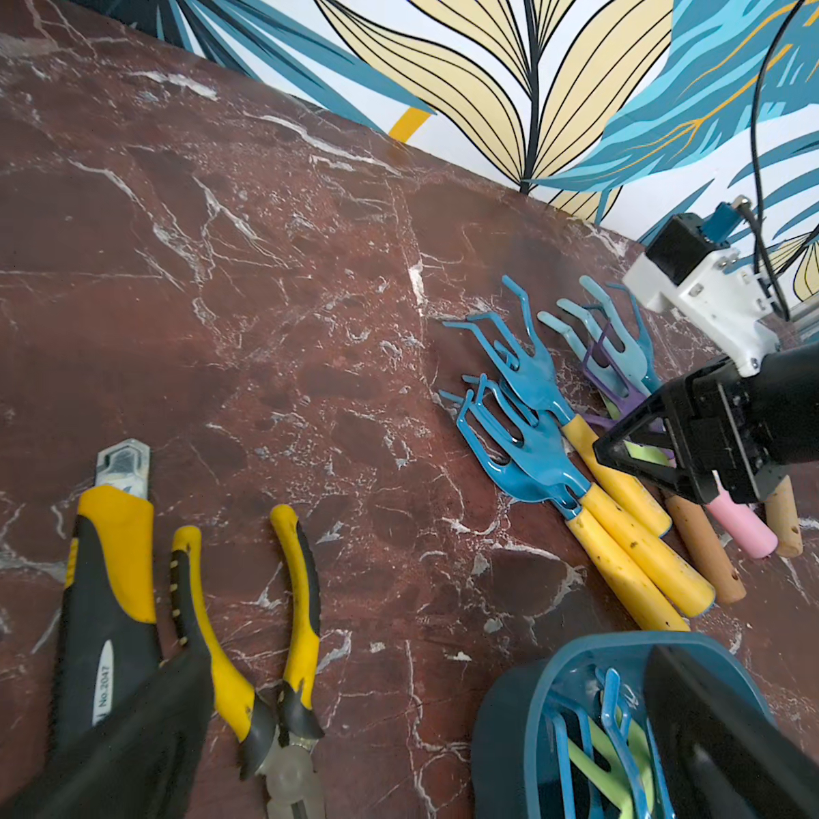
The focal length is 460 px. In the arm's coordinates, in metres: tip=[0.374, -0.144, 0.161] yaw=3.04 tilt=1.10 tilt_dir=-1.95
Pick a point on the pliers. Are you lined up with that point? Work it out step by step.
Pliers: at (276, 738)
Going straight down, the gripper lands at: (279, 692)
Gap right in the image ≈ 0.002 m
Gap up in the image ≈ -0.015 m
Image right, in the arm's axes = (cos(yaw), sin(yaw)) = (cos(3.04), sin(3.04)) = (-0.995, 0.101)
Image up, in the arm's axes = (-sin(yaw), cos(yaw)) = (-0.101, -0.995)
Move = gap right · image right + gap up · image up = 0.002 · (-0.995, 0.101) + (-0.015) · (-0.101, -0.995) = (0.000, 0.015) m
New position = tip + move = (0.374, -0.144) + (0.000, 0.015) = (0.374, -0.129) m
Length of the move = √(0.000² + 0.015²) = 0.015 m
Lined up (within 0.02 m)? 0.015 < 0.02, so yes
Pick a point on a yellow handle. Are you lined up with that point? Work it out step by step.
Yellow handle: at (685, 587)
Going straight down, the gripper lands at: (279, 692)
Gap right in the image ≈ 0.246 m
Gap up in the image ≈ 0.059 m
Image right, in the arm's axes = (cos(yaw), sin(yaw)) = (cos(3.04), sin(3.04)) = (-0.995, 0.101)
Image up, in the arm's axes = (-sin(yaw), cos(yaw)) = (-0.101, -0.995)
Move = gap right · image right + gap up · image up = 0.246 · (-0.995, 0.101) + 0.059 · (-0.101, -0.995) = (-0.251, -0.034) m
New position = tip + move = (0.374, -0.144) + (-0.251, -0.034) = (0.123, -0.178) m
Length of the move = √((-0.251)² + (-0.034)²) = 0.253 m
Lined up (within 0.02 m)? 0.253 ≥ 0.02, so no
